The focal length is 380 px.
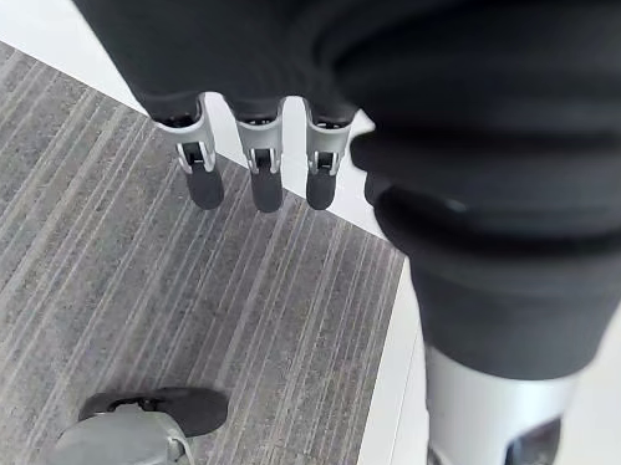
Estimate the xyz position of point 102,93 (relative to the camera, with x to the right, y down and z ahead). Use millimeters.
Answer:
(-341, -229, 652)

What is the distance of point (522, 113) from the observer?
0.175 feet

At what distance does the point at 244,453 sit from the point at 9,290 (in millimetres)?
413

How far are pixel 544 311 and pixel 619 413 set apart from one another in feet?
1.317

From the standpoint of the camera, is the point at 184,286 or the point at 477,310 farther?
the point at 184,286

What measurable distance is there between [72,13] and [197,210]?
0.310m

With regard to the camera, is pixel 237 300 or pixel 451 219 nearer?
pixel 451 219

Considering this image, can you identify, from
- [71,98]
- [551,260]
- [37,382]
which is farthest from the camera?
[71,98]

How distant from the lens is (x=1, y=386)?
1.697 ft

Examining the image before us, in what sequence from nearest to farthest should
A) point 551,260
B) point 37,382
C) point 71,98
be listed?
point 551,260 < point 37,382 < point 71,98

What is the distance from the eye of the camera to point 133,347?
586 mm

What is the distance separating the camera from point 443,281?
0.223 feet

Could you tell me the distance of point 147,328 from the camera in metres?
0.599

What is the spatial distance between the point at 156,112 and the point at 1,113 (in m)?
0.634

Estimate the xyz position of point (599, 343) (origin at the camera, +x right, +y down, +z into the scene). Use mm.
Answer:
(56, 22, 70)

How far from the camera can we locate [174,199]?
66.1cm

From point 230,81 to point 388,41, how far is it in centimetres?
4.0

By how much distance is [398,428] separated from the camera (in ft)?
1.970

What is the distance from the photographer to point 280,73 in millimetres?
81

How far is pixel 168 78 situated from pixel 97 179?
2.030 feet

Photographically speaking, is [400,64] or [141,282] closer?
[400,64]

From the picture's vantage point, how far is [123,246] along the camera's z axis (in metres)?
0.615

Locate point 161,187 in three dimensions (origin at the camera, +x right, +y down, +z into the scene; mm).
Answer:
(-251, -78, 659)
